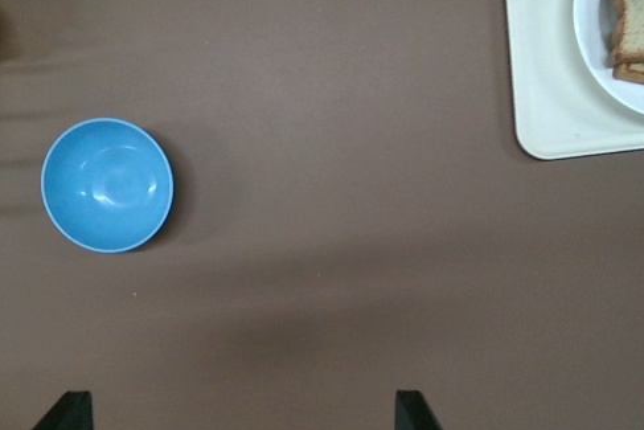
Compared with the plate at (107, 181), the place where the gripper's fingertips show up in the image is lower.
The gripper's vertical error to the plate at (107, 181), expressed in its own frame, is 0.057 m up.
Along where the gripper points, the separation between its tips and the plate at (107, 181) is 0.389 m.
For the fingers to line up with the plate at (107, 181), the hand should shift 0.172 m left.
